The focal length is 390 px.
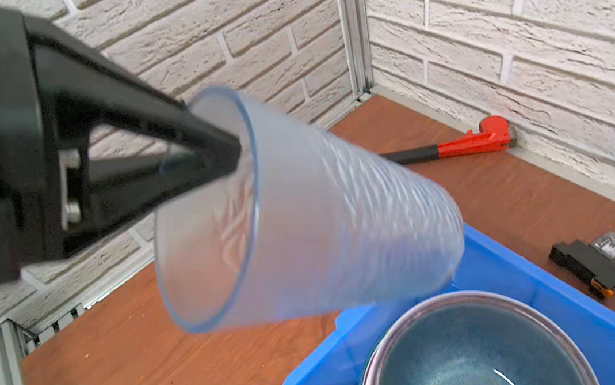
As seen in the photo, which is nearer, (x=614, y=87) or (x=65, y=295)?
(x=614, y=87)

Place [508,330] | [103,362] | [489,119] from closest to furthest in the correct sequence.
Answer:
[508,330] < [103,362] < [489,119]

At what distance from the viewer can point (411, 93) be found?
755 millimetres

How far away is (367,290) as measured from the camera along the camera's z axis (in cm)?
16.6

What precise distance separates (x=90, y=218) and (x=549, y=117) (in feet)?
1.948

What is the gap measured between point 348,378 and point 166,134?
0.315 m

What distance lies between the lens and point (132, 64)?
1.861 ft

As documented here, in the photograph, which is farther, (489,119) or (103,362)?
(489,119)

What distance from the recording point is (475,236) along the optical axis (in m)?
0.378

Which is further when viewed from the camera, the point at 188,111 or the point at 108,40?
the point at 108,40

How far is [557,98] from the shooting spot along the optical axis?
1.716 ft

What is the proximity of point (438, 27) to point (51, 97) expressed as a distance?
62.6 centimetres

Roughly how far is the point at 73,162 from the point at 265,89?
600 mm

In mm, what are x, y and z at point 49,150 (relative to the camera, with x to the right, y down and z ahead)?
(-73, -10, 118)

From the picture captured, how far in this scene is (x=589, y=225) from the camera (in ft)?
1.512

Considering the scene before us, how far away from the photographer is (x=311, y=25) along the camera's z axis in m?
0.722

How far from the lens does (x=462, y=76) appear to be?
639 mm

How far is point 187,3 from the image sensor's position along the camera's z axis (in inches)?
22.84

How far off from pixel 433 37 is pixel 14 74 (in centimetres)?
64.2

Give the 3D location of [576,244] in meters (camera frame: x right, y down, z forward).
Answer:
(0.313, 0.057, 0.424)

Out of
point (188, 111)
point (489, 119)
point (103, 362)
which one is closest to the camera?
point (188, 111)

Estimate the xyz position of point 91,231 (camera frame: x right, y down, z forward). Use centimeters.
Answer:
(-7.8, 1.4, 14.7)

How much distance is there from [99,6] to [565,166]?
657 millimetres
